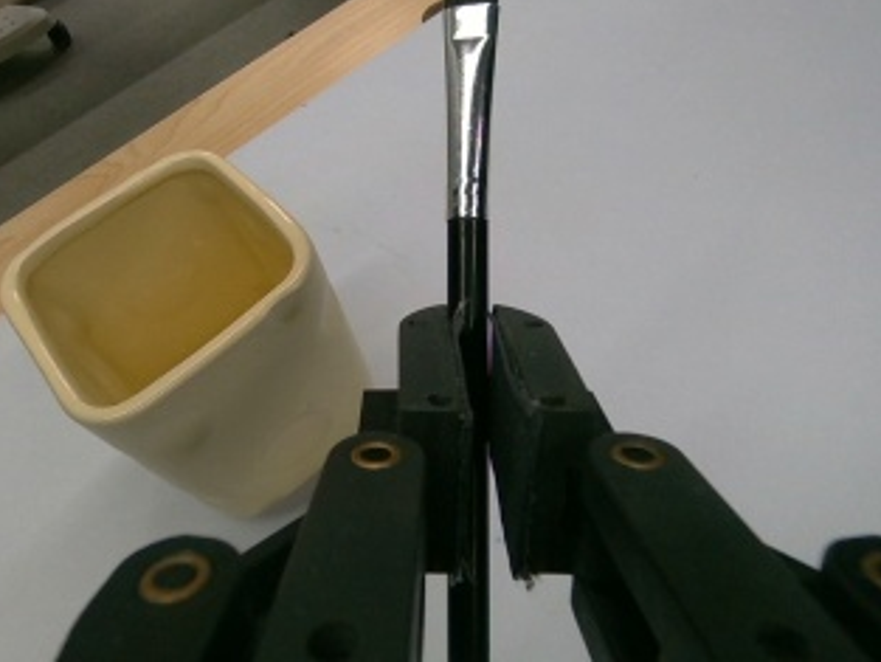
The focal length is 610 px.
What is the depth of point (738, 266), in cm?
28.2
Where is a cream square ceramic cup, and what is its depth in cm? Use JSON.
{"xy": [173, 311], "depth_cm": 24.8}
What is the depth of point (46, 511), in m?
0.267
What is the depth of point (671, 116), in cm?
33.8
